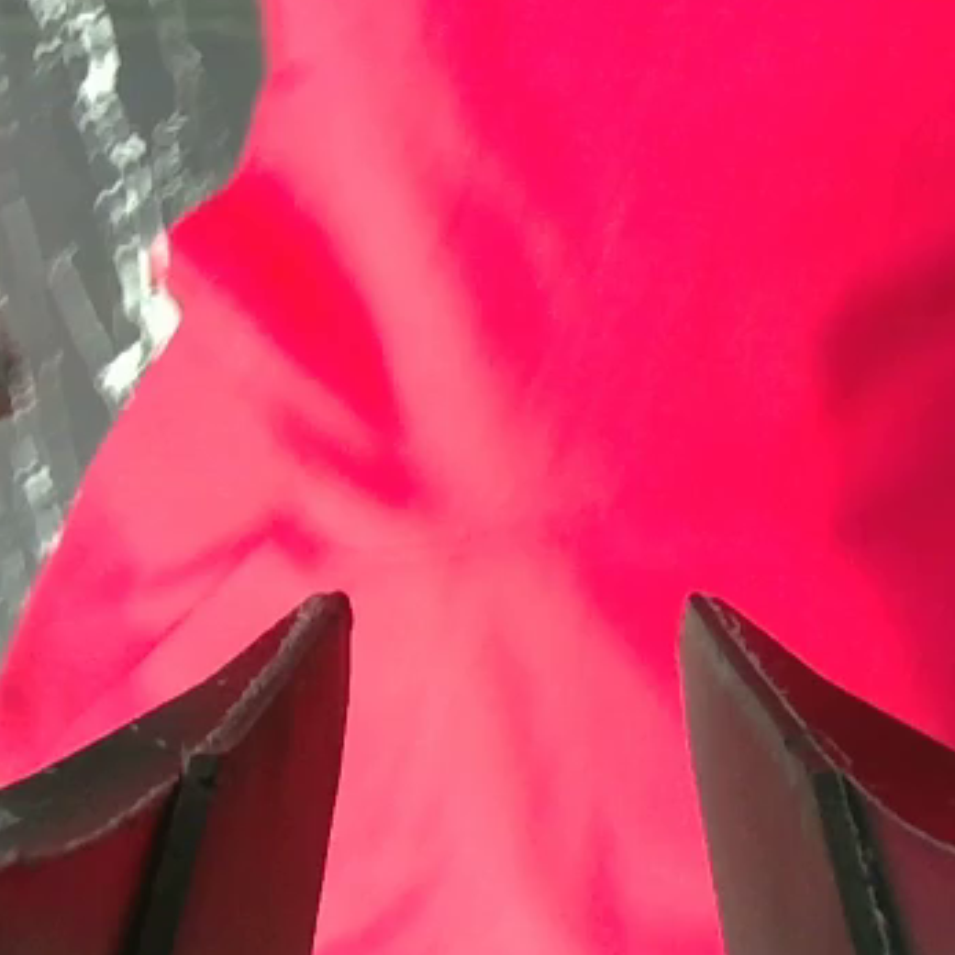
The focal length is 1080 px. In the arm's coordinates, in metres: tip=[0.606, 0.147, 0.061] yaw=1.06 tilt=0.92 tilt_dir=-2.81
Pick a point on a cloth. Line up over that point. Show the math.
Cloth: pixel (840, 218)
Where the gripper would land: (688, 538)
Offset right in the picture ≈ 0.027 m
Offset up in the picture ≈ 0.053 m
Picture right, in the arm's axes = (cos(yaw), sin(yaw)) = (cos(1.06), sin(1.06)) = (0.489, 0.872)
Picture up, in the arm's axes = (-sin(yaw), cos(yaw)) = (-0.872, 0.489)
Move = offset right · picture right + offset up · picture up = 0.027 · (0.489, 0.872) + 0.053 · (-0.872, 0.489) = (-0.033, 0.049) m
Target = tip + move = (0.606, 0.147) + (-0.033, 0.049) = (0.573, 0.196) m
Length of the move = √((-0.033)² + 0.049²) = 0.059 m
Lined up before the move (within 0.02 m)? 0.059 ≥ 0.02, so no
